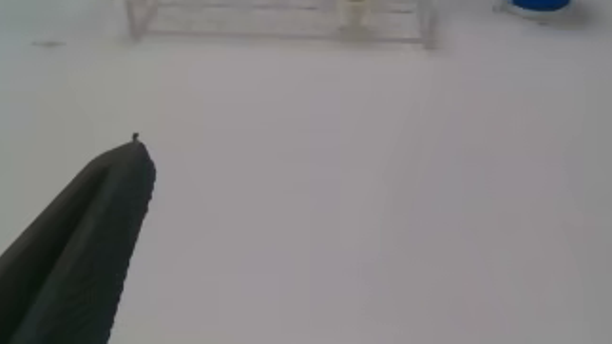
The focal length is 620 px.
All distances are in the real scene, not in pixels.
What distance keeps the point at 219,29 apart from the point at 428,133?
0.648 ft

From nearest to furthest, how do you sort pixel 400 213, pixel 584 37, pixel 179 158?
pixel 400 213 < pixel 179 158 < pixel 584 37

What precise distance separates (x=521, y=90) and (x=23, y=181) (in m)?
0.33

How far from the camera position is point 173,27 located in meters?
0.50

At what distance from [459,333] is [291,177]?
136 millimetres

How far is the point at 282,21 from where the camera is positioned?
0.49m

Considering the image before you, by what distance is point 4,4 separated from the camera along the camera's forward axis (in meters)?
0.54

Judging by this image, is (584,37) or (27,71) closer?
(27,71)

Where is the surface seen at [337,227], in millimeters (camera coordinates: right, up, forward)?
(17, -30, 333)

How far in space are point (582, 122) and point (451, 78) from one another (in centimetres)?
9.6

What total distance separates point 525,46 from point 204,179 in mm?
279

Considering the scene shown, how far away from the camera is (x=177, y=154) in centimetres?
38.1

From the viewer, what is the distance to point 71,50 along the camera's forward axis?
480 mm

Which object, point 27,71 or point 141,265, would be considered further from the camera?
point 27,71

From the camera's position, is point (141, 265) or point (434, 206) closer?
point (141, 265)

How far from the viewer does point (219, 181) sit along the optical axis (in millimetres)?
362

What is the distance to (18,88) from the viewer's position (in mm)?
441

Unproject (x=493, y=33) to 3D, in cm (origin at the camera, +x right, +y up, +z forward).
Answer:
(15.2, 11.2, 49.7)

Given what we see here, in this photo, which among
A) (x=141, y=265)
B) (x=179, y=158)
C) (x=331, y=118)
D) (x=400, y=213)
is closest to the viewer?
(x=141, y=265)

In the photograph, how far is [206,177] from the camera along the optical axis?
36.5 centimetres

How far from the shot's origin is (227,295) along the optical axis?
0.981 feet

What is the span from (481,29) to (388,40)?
0.08m

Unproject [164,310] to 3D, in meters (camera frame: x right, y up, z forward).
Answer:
(-0.067, -0.066, 0.294)
